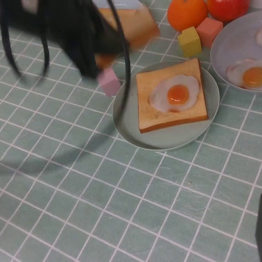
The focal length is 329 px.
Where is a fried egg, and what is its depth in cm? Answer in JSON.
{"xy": [177, 93], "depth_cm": 56.1}
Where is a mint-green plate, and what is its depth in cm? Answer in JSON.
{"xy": [161, 142], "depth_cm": 55.9}
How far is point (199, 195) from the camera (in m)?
0.495
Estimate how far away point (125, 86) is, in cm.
62.3
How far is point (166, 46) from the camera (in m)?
0.685
